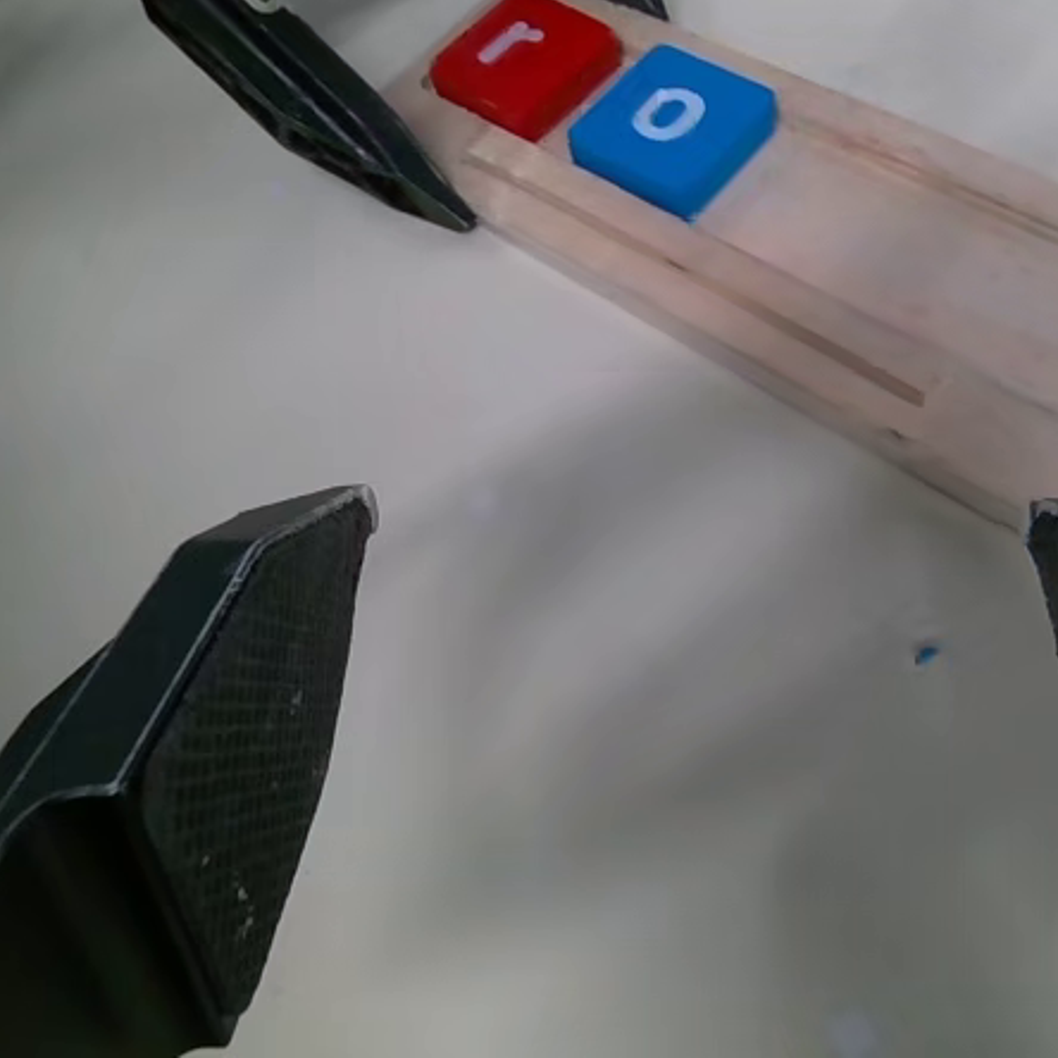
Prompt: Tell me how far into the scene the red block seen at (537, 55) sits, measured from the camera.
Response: 20.9 cm

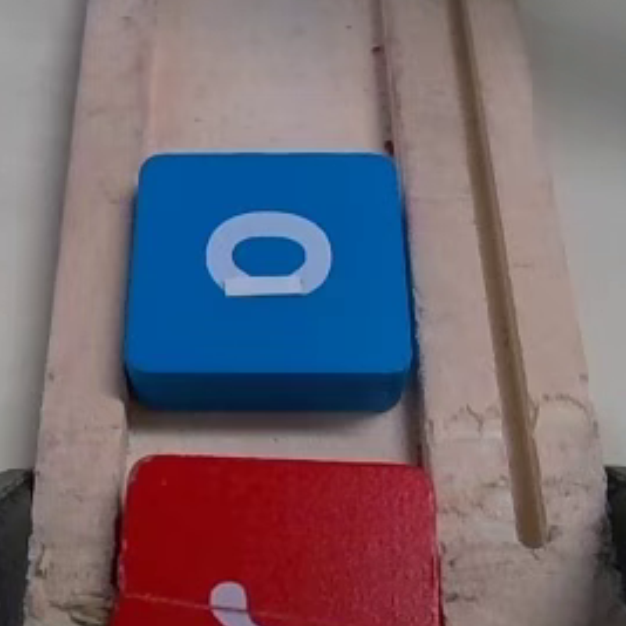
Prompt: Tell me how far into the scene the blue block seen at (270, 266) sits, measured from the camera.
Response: 10.5 cm

